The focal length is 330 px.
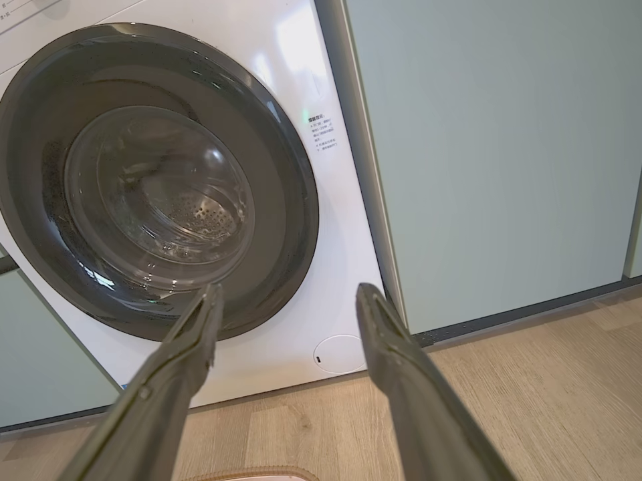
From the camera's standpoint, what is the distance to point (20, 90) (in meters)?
0.380

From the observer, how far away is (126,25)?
38.2cm

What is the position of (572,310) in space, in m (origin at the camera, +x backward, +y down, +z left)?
(-0.742, 0.148, -0.532)

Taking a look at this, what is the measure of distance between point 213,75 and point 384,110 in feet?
0.796

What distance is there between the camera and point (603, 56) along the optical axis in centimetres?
49.6

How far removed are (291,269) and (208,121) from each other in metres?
0.252

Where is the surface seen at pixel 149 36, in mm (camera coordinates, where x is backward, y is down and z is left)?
(-382, -256, 213)

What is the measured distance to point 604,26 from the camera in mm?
478

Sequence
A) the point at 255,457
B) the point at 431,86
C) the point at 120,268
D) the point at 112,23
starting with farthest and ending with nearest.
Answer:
the point at 255,457 > the point at 120,268 > the point at 431,86 > the point at 112,23

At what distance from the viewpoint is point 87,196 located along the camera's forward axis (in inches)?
19.54

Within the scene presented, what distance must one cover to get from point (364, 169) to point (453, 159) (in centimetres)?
13.7

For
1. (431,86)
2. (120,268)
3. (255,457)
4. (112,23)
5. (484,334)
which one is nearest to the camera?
(112,23)

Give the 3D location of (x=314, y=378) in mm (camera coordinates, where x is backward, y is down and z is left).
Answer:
(-704, 295, 15)

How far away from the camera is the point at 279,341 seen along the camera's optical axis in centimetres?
64.3

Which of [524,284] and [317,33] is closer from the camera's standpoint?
[317,33]

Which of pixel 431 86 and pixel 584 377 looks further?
pixel 584 377

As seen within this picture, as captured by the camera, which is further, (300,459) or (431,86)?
(300,459)

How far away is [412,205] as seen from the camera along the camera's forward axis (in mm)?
555

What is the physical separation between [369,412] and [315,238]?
0.382 meters

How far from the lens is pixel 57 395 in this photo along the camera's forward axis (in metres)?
0.702

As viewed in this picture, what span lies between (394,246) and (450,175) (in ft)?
0.471

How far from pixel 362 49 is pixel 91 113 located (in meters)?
0.387

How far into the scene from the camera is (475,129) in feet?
1.691
